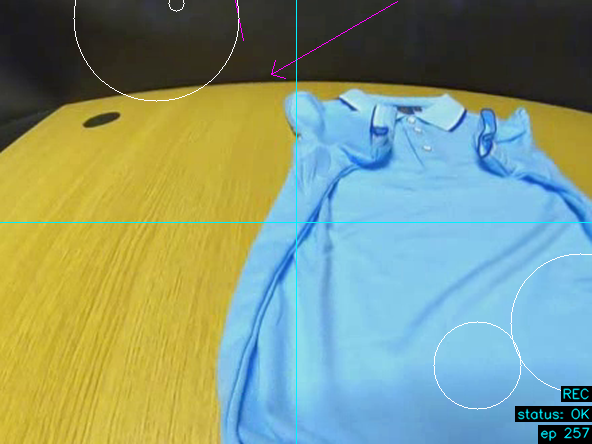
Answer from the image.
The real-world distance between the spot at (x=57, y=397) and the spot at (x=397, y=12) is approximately 65 cm.
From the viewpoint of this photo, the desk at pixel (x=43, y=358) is 21 cm away.
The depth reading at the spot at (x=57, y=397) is 19 cm.
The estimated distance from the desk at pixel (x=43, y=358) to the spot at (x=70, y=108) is 56 cm.
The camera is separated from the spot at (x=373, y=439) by 16 cm.
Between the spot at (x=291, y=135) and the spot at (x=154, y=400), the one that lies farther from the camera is the spot at (x=291, y=135).
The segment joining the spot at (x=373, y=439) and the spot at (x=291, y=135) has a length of 36 cm.
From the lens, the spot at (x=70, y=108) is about 62 cm away.
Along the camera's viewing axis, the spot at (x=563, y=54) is 56 cm out.
